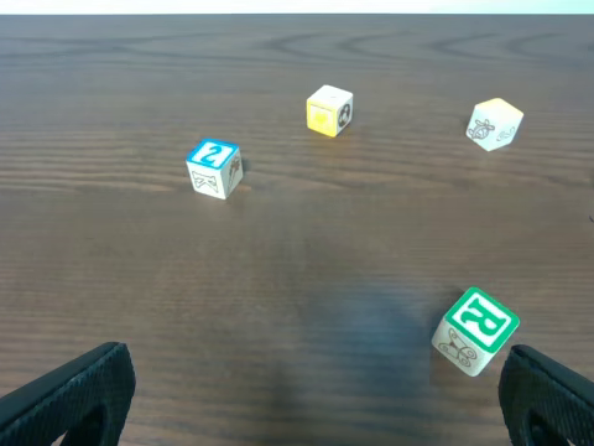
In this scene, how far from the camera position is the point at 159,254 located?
0.275 m

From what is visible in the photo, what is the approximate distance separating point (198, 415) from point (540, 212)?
0.270m

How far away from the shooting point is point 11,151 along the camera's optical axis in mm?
353

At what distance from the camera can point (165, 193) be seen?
0.314m

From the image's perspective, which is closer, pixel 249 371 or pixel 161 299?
pixel 249 371

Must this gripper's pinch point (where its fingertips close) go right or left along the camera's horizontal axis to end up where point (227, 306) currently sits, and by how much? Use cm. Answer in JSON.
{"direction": "left", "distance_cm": 4.5}

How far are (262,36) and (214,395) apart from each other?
1.408ft

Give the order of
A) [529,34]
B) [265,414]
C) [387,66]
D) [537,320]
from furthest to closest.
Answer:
[529,34] → [387,66] → [537,320] → [265,414]

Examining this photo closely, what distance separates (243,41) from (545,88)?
346 mm

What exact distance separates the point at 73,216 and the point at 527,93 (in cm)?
43.6

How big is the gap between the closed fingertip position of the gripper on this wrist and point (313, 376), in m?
0.131

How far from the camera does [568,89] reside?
408 mm

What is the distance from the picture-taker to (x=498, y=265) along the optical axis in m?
0.262

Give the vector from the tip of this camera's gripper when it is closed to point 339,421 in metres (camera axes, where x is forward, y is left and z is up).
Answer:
(0.106, -0.018, -0.066)

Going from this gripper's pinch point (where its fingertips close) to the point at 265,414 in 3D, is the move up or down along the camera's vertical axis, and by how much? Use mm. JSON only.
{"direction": "down", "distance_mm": 63}

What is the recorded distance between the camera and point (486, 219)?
289 mm

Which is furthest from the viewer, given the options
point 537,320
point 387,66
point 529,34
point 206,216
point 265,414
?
point 529,34

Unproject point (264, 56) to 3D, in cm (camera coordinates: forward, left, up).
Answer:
(46.2, 3.7, 19.1)

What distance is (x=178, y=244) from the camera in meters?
0.280

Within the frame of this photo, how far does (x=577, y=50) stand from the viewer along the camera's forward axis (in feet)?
1.536

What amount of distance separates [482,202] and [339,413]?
0.626 feet

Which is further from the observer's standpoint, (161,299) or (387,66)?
(387,66)

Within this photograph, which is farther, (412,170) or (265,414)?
(412,170)

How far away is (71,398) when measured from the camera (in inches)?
2.94

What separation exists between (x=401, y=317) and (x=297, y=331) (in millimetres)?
63

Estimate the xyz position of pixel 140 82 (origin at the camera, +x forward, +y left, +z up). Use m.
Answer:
(0.429, 0.165, 0.148)

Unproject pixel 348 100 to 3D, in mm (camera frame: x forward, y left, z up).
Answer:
(346, -45, 105)
